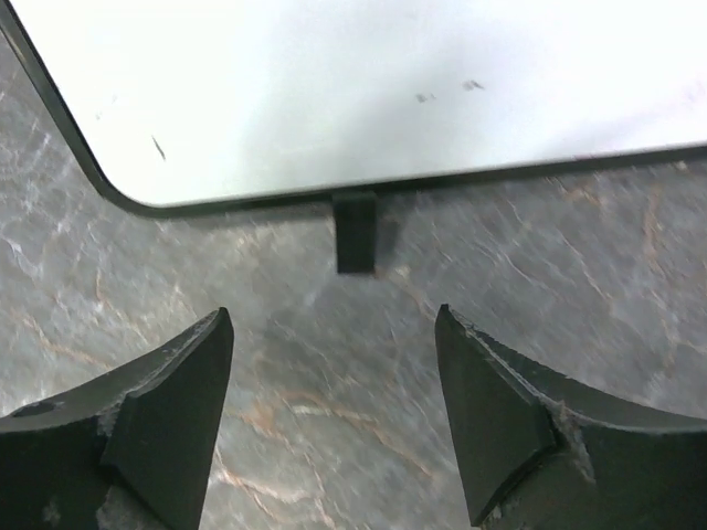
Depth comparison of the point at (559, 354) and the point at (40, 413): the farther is the point at (559, 354).
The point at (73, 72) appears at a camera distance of 125 mm.
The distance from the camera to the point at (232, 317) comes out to 180 mm.
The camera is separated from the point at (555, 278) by 172 mm.
